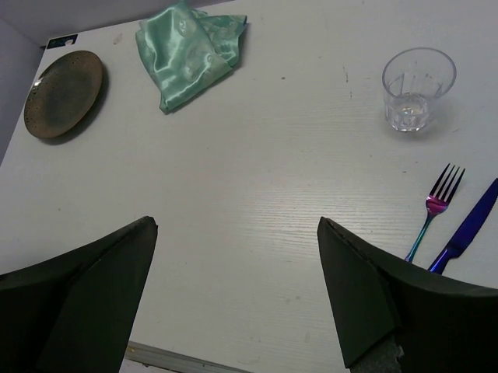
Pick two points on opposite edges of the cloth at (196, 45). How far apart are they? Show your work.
Real size ~ 22.2 cm
Opposite edges: (147, 70), (246, 21)
Size in the image = sqrt((246 - 147)**2 + (70 - 21)**2) = 110 px
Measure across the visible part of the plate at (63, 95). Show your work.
Real size ~ 24.3 cm
Opposite edges: (28, 129), (99, 58)
Size in the image = sqrt((99 - 28)**2 + (129 - 58)**2) = 100 px
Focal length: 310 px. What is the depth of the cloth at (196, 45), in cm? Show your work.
Distance from the camera = focal length * real size / size in the image = 310 * 22.2 / 110 = 62.6 cm
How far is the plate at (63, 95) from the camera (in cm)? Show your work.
Distance from the camera = focal length * real size / size in the image = 310 * 24.3 / 100 = 75.3 cm
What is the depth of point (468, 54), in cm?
45.2
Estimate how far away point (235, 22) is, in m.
0.59
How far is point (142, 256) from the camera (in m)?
0.13
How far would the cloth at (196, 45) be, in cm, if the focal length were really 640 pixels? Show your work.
Distance from the camera = focal length * real size / size in the image = 640 * 22.2 / 110 = 129.2 cm
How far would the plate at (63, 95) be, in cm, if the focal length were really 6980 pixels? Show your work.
Distance from the camera = focal length * real size / size in the image = 6980 * 24.3 / 100 = 1696.1 cm
